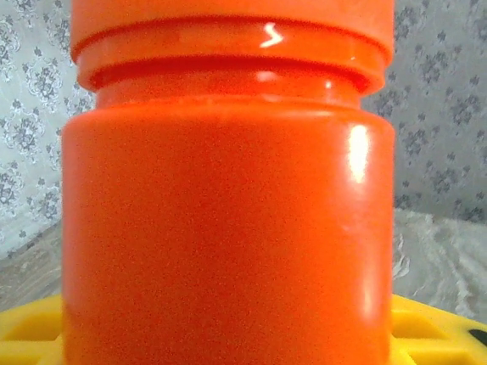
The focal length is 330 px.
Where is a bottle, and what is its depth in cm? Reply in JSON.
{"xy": [227, 165], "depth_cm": 4.5}
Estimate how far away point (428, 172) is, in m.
0.59
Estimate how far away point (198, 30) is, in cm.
4.7
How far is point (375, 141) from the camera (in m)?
0.05
